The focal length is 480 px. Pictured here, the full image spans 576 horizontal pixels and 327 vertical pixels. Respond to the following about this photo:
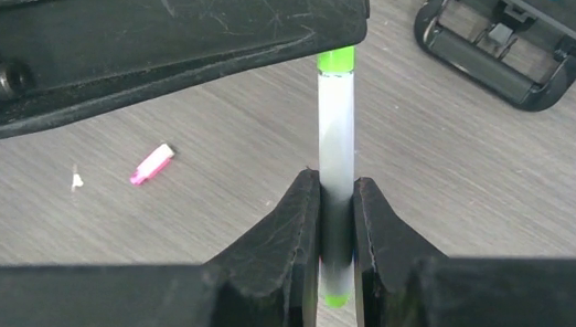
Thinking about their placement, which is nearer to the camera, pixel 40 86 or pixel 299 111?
pixel 40 86

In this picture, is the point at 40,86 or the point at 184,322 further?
the point at 40,86

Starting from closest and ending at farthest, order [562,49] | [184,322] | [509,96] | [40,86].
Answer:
1. [184,322]
2. [40,86]
3. [562,49]
4. [509,96]

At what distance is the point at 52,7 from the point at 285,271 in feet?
0.219

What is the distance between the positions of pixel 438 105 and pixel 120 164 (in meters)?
0.279

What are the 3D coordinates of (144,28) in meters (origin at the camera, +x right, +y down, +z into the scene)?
(-0.029, -0.027, 0.099)

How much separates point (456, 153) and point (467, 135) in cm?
1.8

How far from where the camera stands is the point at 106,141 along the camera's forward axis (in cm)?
43.5

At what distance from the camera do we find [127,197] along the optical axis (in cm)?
42.6

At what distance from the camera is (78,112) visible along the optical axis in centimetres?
9.6

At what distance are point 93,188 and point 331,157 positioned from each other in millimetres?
354

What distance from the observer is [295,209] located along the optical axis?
4.43 inches

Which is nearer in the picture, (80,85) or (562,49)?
(80,85)

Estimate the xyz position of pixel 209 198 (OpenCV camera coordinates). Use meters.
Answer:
(-0.065, 0.029, 0.417)

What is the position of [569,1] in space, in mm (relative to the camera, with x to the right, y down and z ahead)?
(230, -132, 355)

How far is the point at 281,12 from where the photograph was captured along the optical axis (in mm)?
99

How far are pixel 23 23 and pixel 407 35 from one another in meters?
0.364

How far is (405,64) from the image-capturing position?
409mm

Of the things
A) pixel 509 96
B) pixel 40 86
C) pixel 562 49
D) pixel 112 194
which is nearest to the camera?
pixel 40 86

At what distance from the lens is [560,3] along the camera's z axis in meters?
0.356

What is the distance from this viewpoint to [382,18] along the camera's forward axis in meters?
0.416

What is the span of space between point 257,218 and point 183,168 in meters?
0.077

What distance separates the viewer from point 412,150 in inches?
15.73
